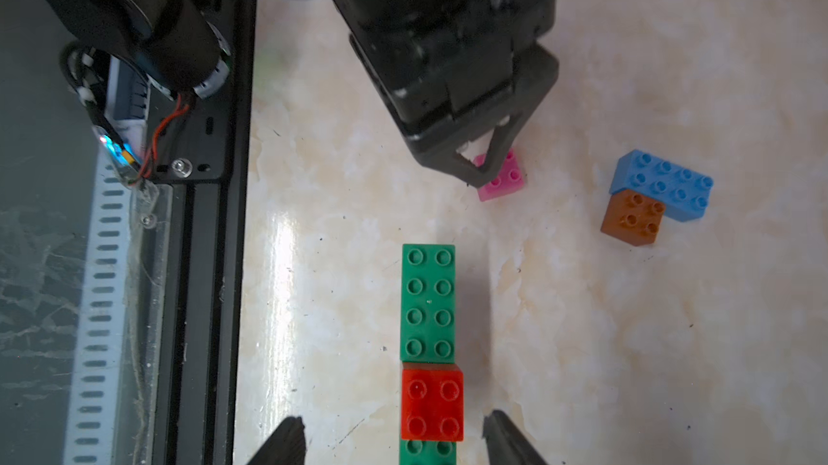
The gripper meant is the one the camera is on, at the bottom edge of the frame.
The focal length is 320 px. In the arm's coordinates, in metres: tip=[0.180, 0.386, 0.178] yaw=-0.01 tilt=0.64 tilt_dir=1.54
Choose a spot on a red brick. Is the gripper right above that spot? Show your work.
Red brick: at (432, 404)
Going straight down, the gripper lands at: (394, 360)
Error right in the image ≈ 0.018 m
Error up in the image ≈ -0.008 m
Image right, in the arm's axes = (cos(yaw), sin(yaw)) = (cos(-0.01), sin(-0.01)) = (1.000, -0.010)
Image up, in the arm's axes = (-sin(yaw), cos(yaw)) = (0.010, 1.000)
Move = error right × image right + error up × image up = 0.018 × (1.000, -0.010) + (-0.008) × (0.010, 1.000) = (0.018, -0.008) m
Goal = tip + move = (0.180, 0.386) + (0.018, -0.008) = (0.198, 0.378) m
Length of the move = √(0.018² + (-0.008)²) = 0.01970 m
Lined up (within 0.02 m)? 0.01970 < 0.02, so yes
